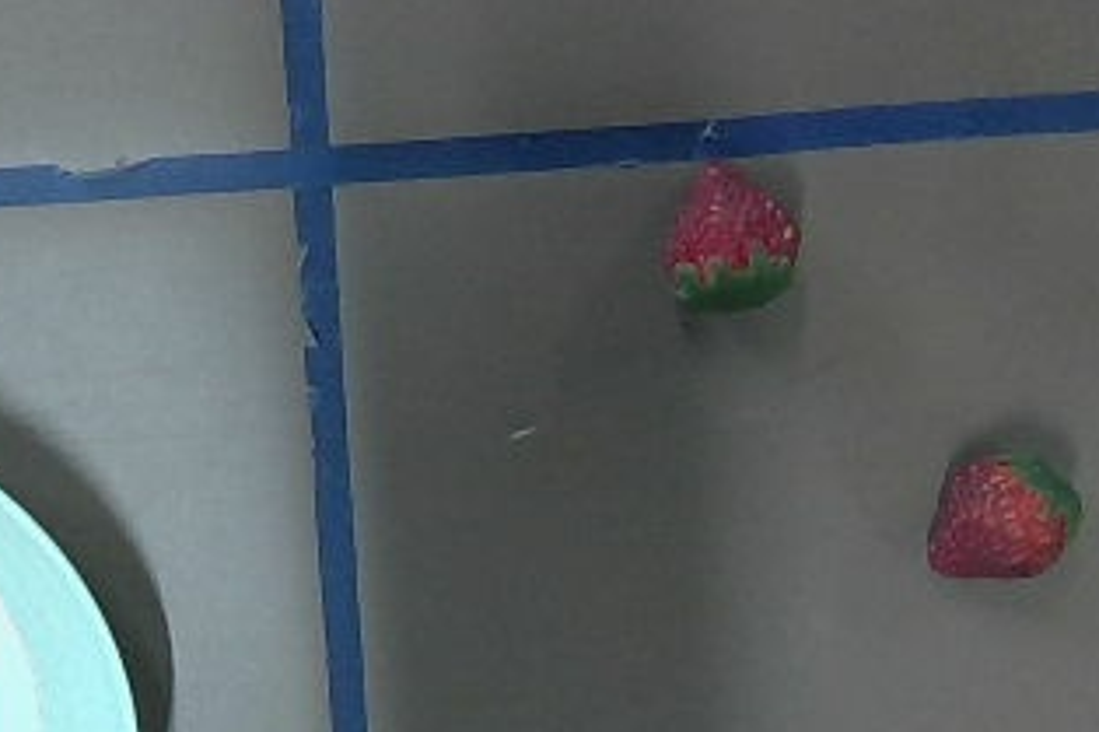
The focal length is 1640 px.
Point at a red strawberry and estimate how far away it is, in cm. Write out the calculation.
Position in the image: (1006, 523)
Edge pixels: (1004, 453), (1004, 576)
Size in pixels = 576 - 453 = 123 px
Actual size ≈ 3.1 cm
Distance from the camera = focal length × actual size / size in pixels = 1640 × 3.1 / 123 = 41.3 cm
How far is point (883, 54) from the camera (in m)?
0.403
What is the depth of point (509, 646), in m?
0.442
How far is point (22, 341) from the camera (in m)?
0.418
